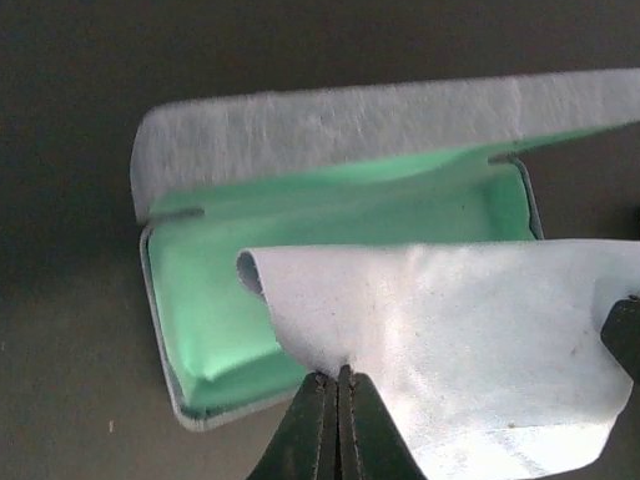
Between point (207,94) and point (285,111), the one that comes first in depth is point (285,111).
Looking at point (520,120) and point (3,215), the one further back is point (3,215).
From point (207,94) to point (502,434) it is 0.145 m.
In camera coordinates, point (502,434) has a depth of 0.125 m.
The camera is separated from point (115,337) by 0.160 m.
